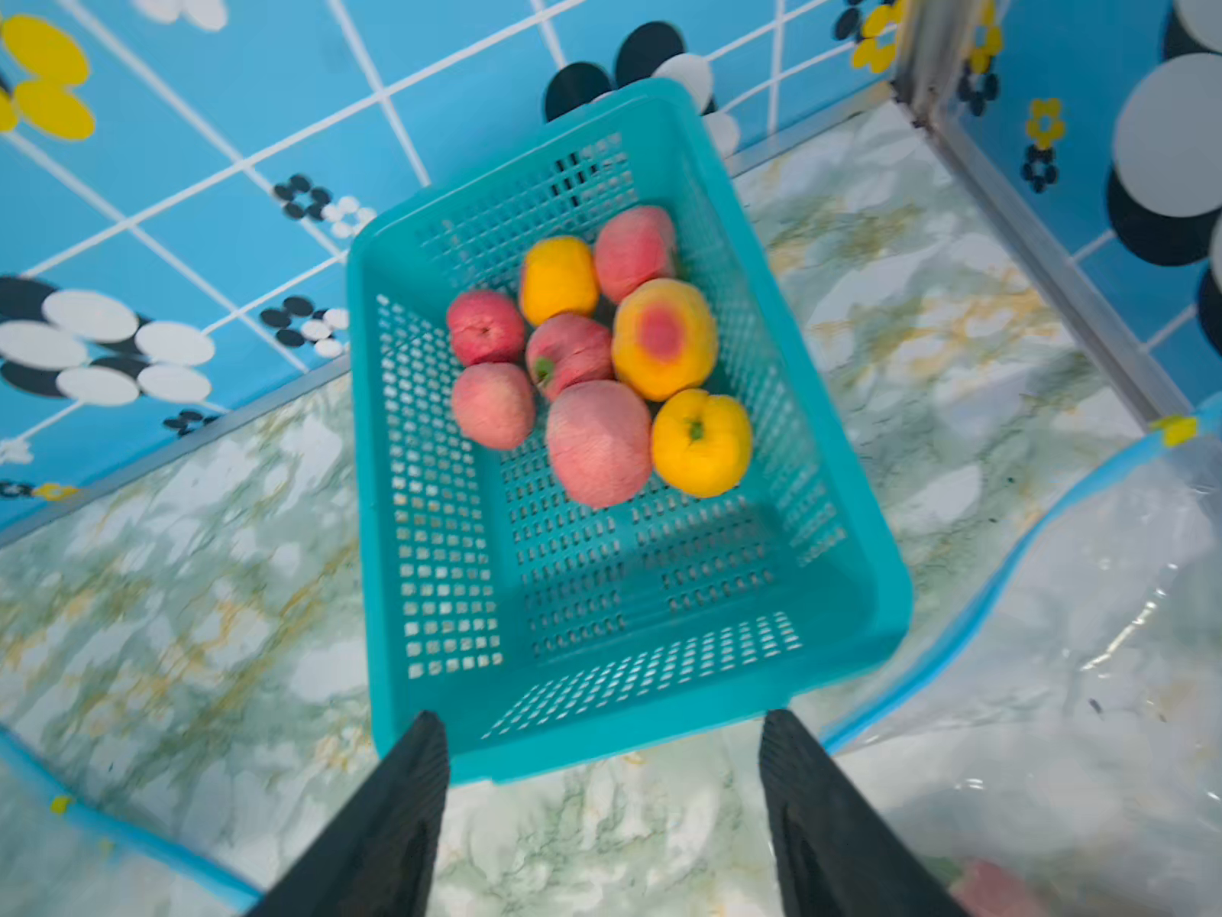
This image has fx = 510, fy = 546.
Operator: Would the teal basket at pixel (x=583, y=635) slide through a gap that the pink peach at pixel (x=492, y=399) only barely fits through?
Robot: no
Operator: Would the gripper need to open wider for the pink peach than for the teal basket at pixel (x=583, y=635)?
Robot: no
